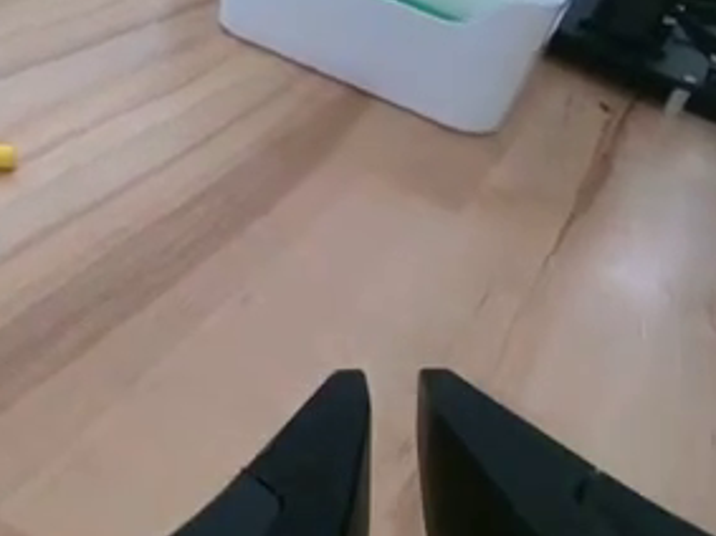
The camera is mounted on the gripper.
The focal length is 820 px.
Of point [449, 122] and point [279, 383], the one nearer the lens is point [279, 383].
The z-distance from the camera to point [395, 99] is 458mm.
A string stretched from point [279, 383] to point [29, 292] would measure 91mm.
When point [97, 446] and point [29, 292] are compared by camera distance, the farther is point [29, 292].
By my estimate, point [29, 415] is 235mm from the camera.
